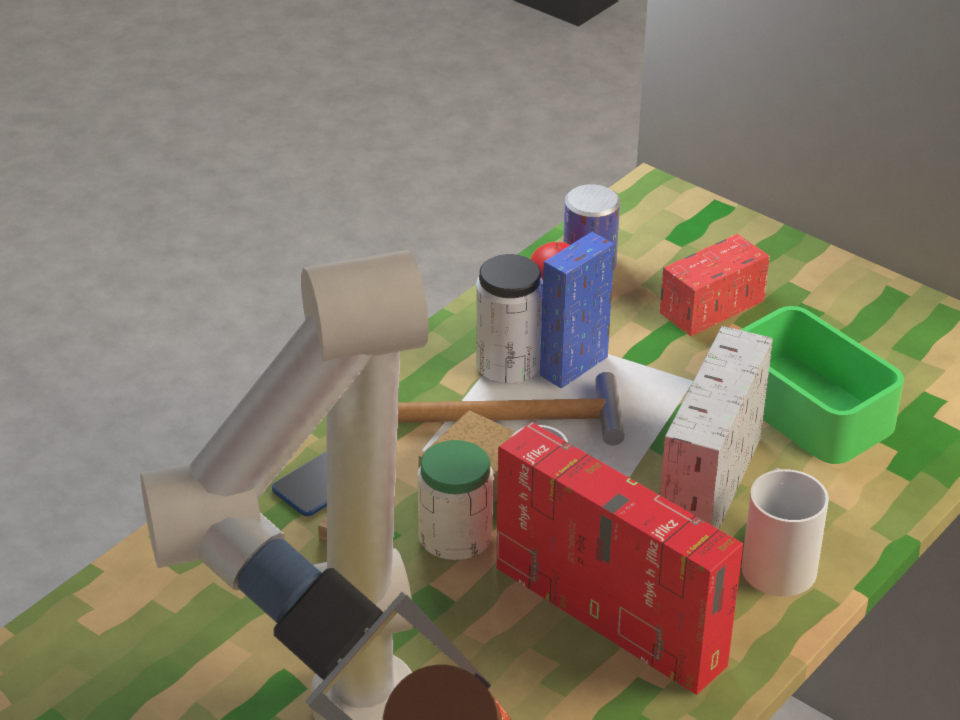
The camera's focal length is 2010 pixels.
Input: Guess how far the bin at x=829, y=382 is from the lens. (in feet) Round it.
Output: 8 feet
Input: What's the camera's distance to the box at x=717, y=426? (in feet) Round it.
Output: 7 feet
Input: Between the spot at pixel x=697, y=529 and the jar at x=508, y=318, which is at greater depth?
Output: the jar at x=508, y=318
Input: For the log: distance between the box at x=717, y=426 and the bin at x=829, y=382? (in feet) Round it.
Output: 1 foot
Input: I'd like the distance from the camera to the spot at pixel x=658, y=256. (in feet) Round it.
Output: 9 feet
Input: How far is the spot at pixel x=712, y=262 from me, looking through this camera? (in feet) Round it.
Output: 9 feet
